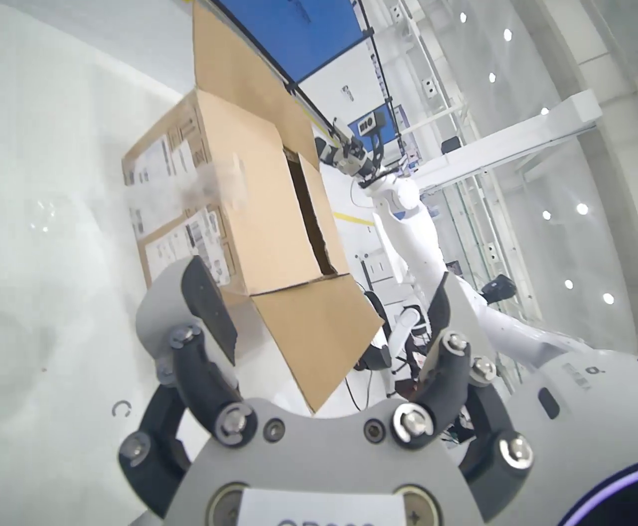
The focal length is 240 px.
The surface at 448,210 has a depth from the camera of 6519 millimeters.
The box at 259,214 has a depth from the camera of 272 millimeters.
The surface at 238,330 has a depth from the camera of 405 millimeters.
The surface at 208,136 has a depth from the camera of 236 millimeters.
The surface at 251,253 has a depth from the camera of 241 millimeters.
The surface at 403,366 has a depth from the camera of 2927 millimeters.
